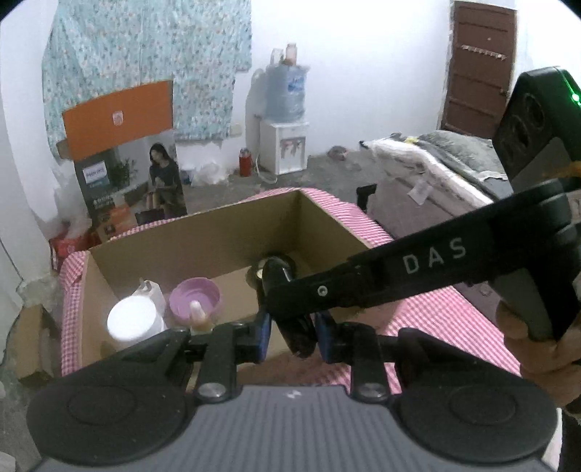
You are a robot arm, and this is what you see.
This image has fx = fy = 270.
Operator: Distance of pixel (314, 244) relative to pixel (255, 229) (mm)?
Robot: 88
Operator: Distance of pixel (86, 243) relative to pixel (383, 269) (mm)?
Robot: 1406
Operator: Distance of pixel (212, 26) relative to pixel (97, 261) (mm)?
Robot: 1742
Operator: Tell me how far into the scene pixel (376, 130) sits, measured from the camera. I need it in mm.
Robot: 2340
